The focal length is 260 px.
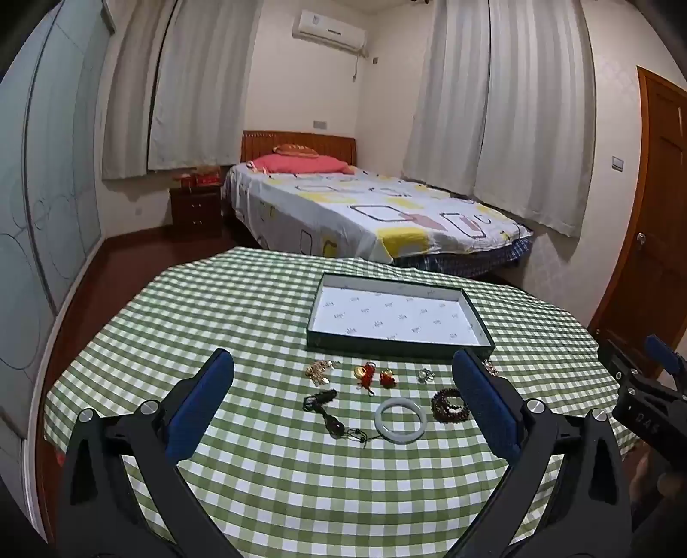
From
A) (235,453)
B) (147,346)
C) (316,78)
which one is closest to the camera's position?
(235,453)

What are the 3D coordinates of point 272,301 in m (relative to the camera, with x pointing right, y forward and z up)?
(-0.145, 0.523, -0.050)

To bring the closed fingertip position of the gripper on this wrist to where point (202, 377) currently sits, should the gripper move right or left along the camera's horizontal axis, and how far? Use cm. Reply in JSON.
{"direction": "left", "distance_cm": 4.9}

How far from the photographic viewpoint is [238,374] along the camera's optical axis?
34.4cm

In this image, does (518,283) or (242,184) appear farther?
(242,184)

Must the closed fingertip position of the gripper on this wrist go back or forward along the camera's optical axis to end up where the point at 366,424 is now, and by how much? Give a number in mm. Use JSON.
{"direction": "forward", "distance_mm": 168}

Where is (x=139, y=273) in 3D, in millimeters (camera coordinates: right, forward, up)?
(-1451, 1472, 27)

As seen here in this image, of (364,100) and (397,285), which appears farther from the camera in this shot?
(364,100)

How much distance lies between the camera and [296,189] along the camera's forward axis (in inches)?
52.92

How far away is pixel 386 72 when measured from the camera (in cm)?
226.0

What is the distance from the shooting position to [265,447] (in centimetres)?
25.0

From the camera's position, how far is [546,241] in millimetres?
1443

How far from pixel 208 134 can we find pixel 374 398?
2.526 m

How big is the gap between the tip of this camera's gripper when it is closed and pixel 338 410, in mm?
232

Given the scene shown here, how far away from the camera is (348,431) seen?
0.936ft

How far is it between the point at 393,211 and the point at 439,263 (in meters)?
0.289

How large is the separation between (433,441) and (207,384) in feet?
1.006

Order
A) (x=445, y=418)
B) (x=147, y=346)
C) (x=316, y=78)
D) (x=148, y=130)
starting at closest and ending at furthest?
1. (x=445, y=418)
2. (x=147, y=346)
3. (x=148, y=130)
4. (x=316, y=78)

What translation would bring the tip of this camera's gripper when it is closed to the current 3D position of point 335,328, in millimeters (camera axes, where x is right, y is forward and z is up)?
(-15, 336, -57)

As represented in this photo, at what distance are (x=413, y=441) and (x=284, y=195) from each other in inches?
48.97

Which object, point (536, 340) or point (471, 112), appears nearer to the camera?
point (536, 340)

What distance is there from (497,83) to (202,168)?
249.6 cm

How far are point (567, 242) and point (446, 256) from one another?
3.808 ft

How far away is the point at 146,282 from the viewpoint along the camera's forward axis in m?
1.390

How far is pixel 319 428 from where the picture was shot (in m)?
0.286

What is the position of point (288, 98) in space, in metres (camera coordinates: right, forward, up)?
(-0.580, 2.282, 1.883)

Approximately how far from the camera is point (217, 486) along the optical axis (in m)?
0.190
